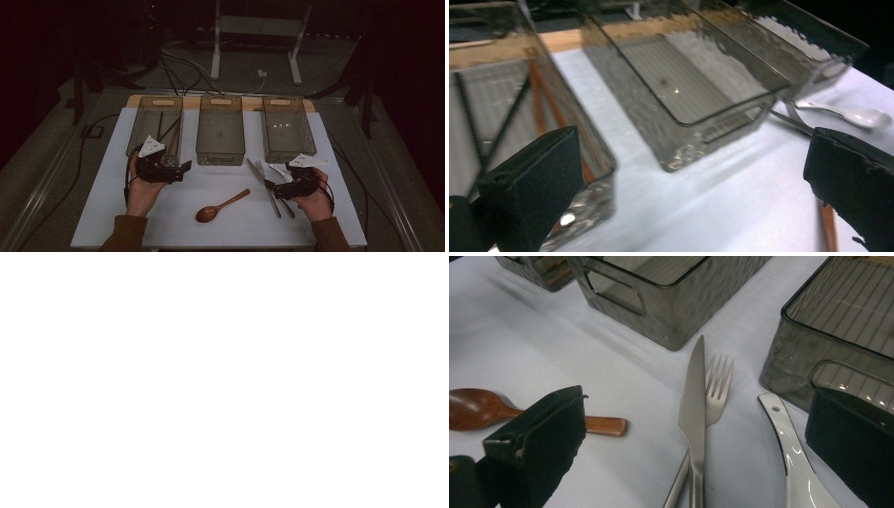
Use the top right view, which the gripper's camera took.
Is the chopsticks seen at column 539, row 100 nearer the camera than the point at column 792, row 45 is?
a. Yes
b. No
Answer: a
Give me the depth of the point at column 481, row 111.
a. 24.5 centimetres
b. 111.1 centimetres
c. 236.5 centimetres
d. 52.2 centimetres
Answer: a
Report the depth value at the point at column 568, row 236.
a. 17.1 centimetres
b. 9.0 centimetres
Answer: a
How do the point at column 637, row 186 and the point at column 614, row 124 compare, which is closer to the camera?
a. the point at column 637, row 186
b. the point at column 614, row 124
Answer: a
